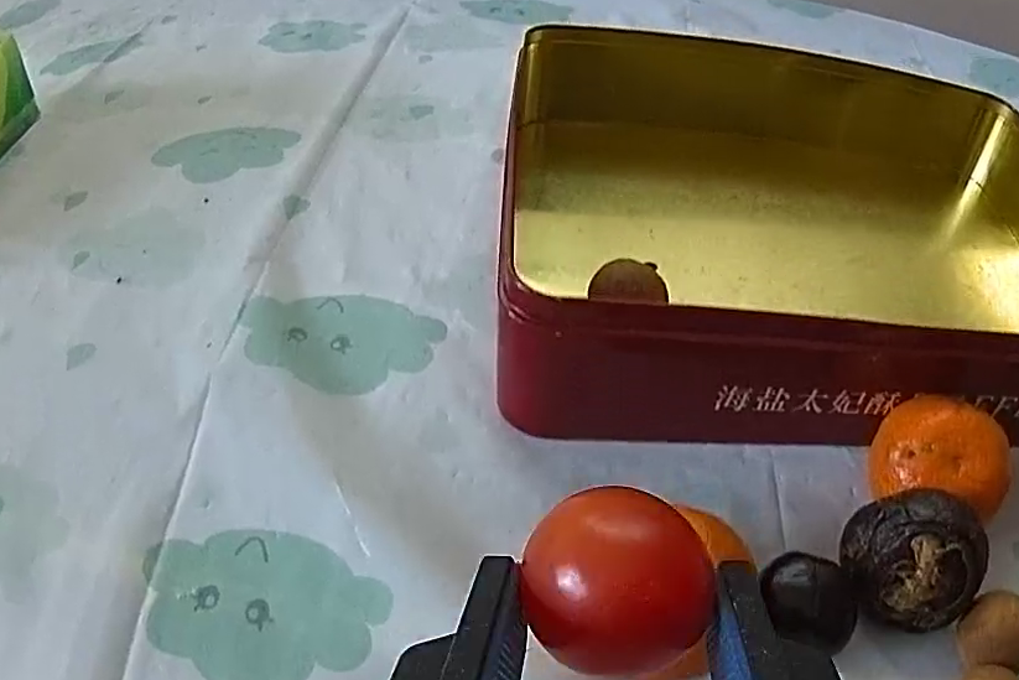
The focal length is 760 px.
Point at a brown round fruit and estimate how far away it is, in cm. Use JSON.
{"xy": [996, 636], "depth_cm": 16.7}
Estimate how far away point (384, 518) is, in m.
0.19
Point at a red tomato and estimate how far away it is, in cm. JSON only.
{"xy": [618, 591], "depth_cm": 10.1}
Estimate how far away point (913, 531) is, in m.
0.17
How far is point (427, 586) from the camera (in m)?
0.18
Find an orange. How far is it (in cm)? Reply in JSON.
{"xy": [934, 440], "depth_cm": 19.1}
